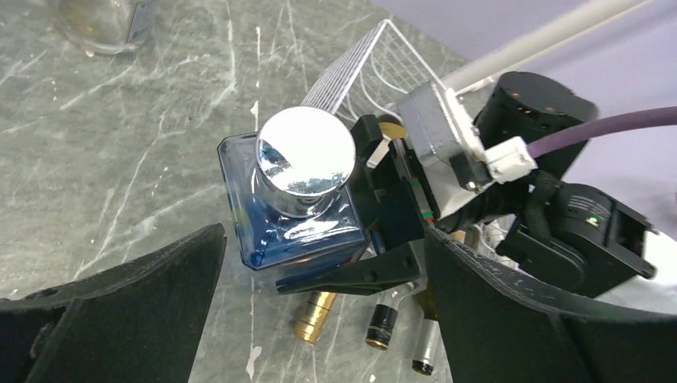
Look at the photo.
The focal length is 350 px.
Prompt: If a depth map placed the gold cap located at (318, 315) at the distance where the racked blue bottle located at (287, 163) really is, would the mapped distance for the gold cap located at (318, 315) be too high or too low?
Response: too low

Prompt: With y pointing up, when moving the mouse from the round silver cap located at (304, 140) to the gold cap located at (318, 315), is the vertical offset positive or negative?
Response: negative

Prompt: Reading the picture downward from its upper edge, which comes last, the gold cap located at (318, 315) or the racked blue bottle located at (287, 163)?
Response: the gold cap

